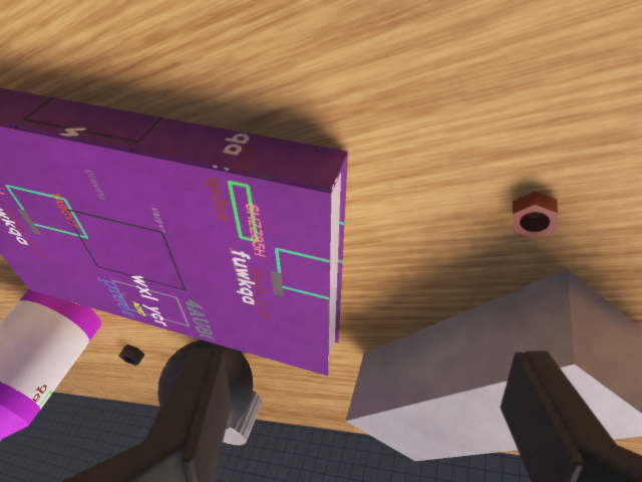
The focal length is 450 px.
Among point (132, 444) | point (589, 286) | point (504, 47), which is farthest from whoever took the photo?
point (132, 444)

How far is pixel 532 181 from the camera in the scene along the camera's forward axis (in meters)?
0.139

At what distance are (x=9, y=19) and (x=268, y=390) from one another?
26.9cm

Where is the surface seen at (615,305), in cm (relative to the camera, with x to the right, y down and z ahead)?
(11.0, 2.4, 16.7)

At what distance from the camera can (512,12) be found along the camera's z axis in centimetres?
10.8

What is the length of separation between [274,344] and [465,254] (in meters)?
0.109

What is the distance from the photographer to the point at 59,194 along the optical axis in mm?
186

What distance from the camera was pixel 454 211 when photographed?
15.7 centimetres

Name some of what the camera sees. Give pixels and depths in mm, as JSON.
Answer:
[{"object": "bottle", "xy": [38, 353], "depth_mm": 289}, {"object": "nut", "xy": [539, 223], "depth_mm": 147}, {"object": "block", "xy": [469, 365], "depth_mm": 174}, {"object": "book", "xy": [177, 224], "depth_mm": 176}]

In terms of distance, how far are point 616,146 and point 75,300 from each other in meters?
0.274

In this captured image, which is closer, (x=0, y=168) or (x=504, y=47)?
(x=504, y=47)

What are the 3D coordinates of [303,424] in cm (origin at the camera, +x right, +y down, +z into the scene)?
(-1.4, 15.0, 36.5)

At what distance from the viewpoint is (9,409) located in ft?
0.890

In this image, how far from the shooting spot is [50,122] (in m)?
0.165

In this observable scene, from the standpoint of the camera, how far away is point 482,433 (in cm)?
19.0

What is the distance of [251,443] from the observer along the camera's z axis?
71.7cm

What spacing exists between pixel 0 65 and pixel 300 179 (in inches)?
5.12

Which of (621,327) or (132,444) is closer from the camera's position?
(621,327)
